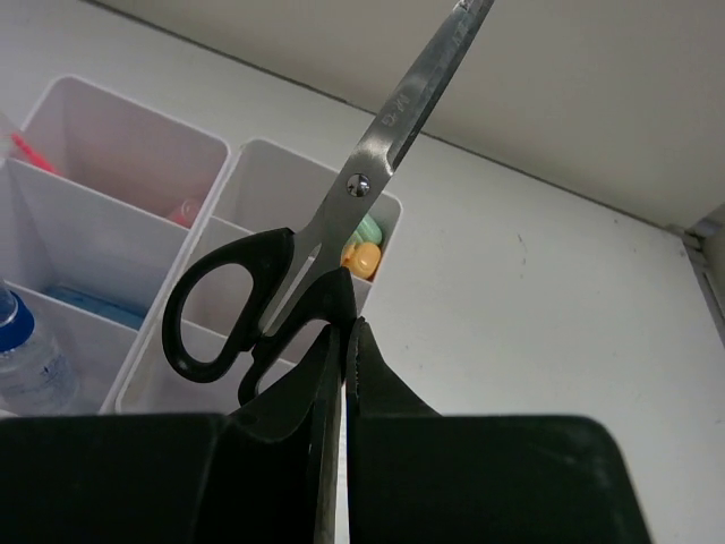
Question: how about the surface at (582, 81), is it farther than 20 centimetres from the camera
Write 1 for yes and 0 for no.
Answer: 1

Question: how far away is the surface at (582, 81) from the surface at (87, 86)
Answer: approximately 46.4 centimetres

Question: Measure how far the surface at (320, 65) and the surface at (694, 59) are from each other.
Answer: approximately 38.8 centimetres

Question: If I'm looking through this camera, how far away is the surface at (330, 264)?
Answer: approximately 14.0 centimetres

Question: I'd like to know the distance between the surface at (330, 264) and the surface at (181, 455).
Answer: approximately 10.9 centimetres

